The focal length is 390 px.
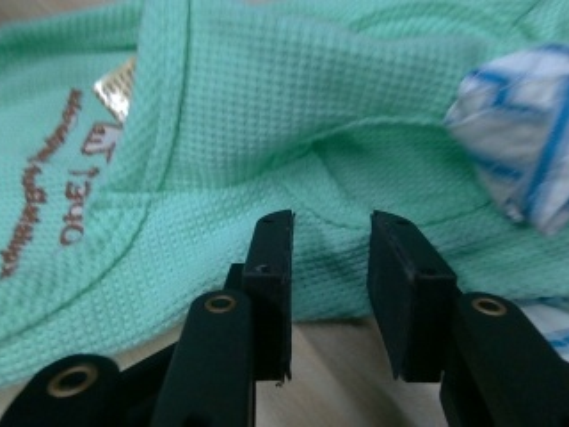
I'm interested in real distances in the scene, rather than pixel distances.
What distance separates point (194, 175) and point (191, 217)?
0.012 m

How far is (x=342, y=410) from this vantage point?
0.323 ft

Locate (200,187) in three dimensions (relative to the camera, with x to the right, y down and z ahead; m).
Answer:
(-0.024, -0.007, 0.110)

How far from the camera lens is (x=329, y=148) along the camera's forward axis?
0.111 m

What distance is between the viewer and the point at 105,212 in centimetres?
10.8

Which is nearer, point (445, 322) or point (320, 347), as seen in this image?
point (445, 322)

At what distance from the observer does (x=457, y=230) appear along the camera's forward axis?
98mm

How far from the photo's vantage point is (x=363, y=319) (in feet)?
0.292

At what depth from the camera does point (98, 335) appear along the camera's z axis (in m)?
0.093

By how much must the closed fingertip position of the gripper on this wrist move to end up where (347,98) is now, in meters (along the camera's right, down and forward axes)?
(0.007, -0.040, 0.001)

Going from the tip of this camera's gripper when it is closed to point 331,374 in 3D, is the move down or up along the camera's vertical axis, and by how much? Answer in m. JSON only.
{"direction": "down", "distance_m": 0.036}

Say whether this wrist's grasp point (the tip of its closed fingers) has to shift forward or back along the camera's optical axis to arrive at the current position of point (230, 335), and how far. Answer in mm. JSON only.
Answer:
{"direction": "back", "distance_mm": 53}

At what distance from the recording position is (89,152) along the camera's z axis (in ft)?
0.411

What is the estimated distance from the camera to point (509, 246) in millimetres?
95

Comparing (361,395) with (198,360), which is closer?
(198,360)

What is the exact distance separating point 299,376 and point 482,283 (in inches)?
2.07

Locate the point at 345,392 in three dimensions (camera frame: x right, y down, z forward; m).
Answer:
(0.016, 0.047, 0.100)

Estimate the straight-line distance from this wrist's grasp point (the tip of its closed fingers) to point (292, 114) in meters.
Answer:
0.037

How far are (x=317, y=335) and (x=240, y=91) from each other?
6.5 centimetres

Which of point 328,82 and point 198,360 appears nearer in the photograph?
point 198,360

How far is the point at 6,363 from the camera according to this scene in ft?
0.296

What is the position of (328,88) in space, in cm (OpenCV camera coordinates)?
(1.1, -3.2, 9.9)

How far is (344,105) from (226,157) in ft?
0.132

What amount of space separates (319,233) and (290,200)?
1.4 cm
